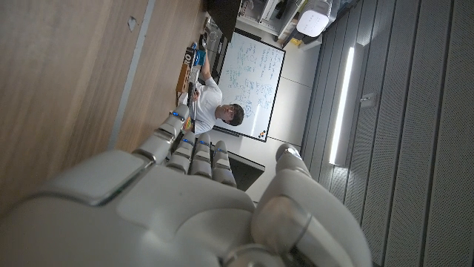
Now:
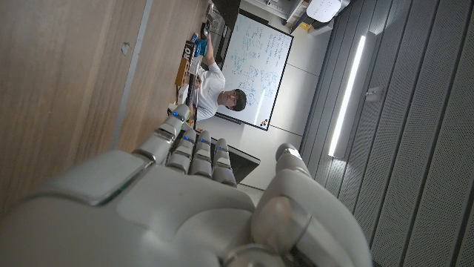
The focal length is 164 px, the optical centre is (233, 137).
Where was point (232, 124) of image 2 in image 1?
[230, 136]
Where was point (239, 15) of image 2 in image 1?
[234, 33]
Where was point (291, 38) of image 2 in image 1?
[283, 52]
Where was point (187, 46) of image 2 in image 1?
[187, 52]
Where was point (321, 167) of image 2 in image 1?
[322, 176]
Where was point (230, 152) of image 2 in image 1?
[231, 157]
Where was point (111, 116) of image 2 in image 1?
[114, 98]
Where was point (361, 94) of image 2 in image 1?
[356, 101]
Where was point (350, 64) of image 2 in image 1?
[342, 74]
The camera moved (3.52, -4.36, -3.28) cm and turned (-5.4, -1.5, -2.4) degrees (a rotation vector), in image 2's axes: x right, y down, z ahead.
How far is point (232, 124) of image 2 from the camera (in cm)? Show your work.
In image 1: (230, 136)
Lens distortion: small
Corrected for the turn = (230, 136) rotated by (5.4, 1.5, 2.4) degrees = (235, 120)
Parallax in y = 120 - 124 = -4 px, too small to triangulate
Estimated depth ~ 232.0 cm
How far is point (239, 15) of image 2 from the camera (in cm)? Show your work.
In image 1: (234, 33)
Lens distortion: small, but non-square pixels can throw off triangulation
Estimated depth ~ 201.2 cm
